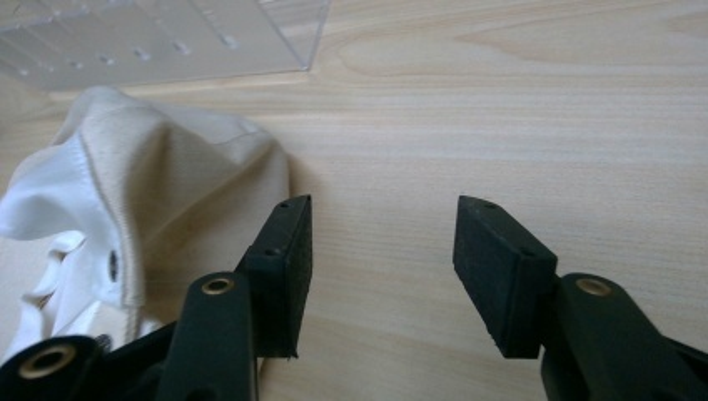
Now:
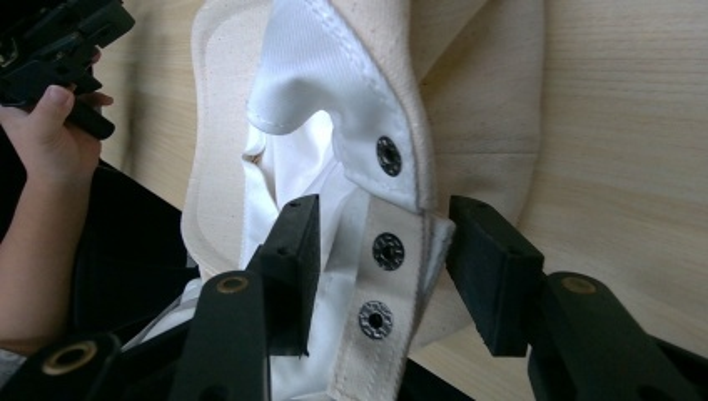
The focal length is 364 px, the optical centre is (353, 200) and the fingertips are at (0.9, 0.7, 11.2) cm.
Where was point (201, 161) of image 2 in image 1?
out of view
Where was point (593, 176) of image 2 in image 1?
[325, 314]
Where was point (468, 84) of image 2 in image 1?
[223, 233]
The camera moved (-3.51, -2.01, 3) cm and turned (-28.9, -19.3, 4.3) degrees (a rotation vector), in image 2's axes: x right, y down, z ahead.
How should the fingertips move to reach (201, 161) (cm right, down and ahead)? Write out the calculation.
Match in image 1: out of view, so can't triangulate
Depth ≈ 26.7 cm
Right of the camera = (x − centre x) × depth / focal length = (201 − 353) × 26.7 / 364 = -11.1 cm
Down from the camera = (y − centre y) × depth / focal length = (161 − 200) × 26.7 / 364 = -2.9 cm
Offset = (right, down, depth) − fingertips = (-11.1, -2.9, 26.7) − (0.9, 0.7, 11.2) = (-12.0, -3.6, 15.5) cm
Between the fingers? no
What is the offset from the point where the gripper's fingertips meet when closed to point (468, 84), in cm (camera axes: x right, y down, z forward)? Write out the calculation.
Match in image 1: (223, 233)
Lens distortion: small
Without the rotation = (223, 233) rotated by (28.9, 19.3, -4.3) degrees = (344, 48)
Disparity in x = 344 − 468 = -124 px
Pixels from centre = 344 − 353 = -9 px
Depth = (focal length × move right − pixels from centre × move ahead) / disparity = (364 × (-3.51) − (-9) × 3) / (-124) = (-1277.64 − (-27)) / (-124) = -1250.64 / (-124) = 10.1 cm
Right of the camera = (x − centre x) × depth / focal length = (468 − 353) × 10.1 / 364 = 3.2 cm
Down from the camera = (y − centre y) × depth / focal length = (84 − 200) × 10.1 / 364 = -3.2 cm
Offset = (right, down, depth) − fingertips = (3.2, -3.2, 10.1) − (0.9, 0.7, 11.2) = (2.3, -3.9, -1.1) cm
Between the fingers? no
